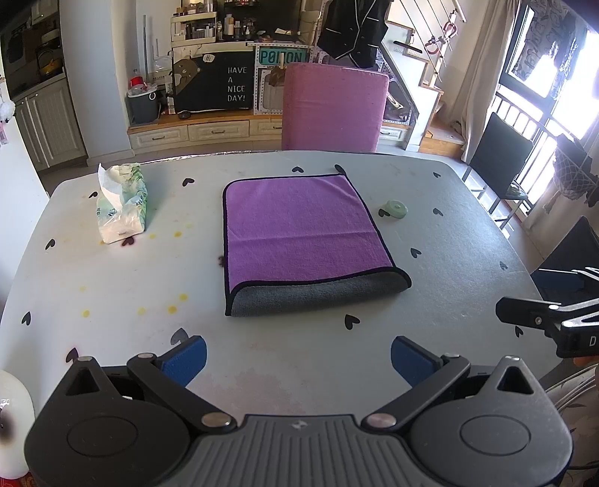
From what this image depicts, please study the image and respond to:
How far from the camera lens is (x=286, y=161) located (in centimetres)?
64.9

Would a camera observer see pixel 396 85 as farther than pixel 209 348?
Yes

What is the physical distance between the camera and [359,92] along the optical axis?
64.51 inches

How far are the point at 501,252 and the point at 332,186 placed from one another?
452 mm

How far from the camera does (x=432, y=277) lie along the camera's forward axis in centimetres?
48.4

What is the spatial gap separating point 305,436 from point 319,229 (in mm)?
476

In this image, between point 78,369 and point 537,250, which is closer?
point 78,369

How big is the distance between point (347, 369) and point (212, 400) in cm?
18.7

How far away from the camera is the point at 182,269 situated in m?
0.434

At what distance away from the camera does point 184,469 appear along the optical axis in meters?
0.042

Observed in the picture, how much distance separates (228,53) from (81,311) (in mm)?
1948

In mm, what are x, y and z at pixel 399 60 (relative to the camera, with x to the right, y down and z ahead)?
(787, -1640, 1595)

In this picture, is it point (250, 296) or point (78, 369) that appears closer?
point (78, 369)

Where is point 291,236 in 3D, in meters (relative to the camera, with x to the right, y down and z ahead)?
(-0.013, -0.064, 0.497)

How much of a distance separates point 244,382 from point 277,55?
201.7cm

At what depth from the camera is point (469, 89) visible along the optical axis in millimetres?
2056

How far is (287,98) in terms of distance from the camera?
161.9 cm

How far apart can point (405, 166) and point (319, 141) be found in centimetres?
133.0

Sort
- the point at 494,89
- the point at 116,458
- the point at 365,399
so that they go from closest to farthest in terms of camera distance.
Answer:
the point at 116,458, the point at 365,399, the point at 494,89

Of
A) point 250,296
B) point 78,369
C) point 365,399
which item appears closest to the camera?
point 78,369

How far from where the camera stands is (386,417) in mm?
62

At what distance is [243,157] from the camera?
0.645 m

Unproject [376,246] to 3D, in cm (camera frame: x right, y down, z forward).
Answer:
(14.6, -4.9, 50.7)
